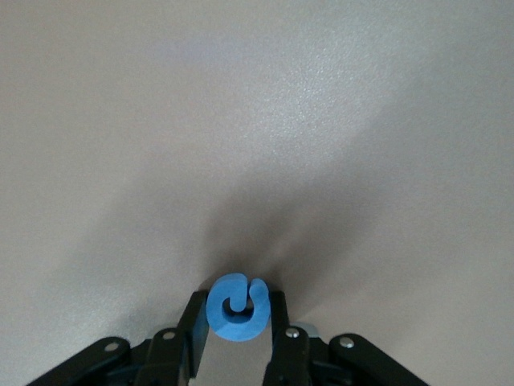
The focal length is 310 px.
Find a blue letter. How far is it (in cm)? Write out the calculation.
Position in the image: (236, 310)
Edge pixels: (238, 273), (238, 341)
Size in pixels = 341 - 273 = 68 px
Real size ~ 3.2 cm
Distance = focal length * real size / size in pixels = 310 * 3.2 / 68 = 14.6 cm
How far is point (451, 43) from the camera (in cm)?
14.3
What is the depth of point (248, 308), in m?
0.15
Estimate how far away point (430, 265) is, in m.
0.15
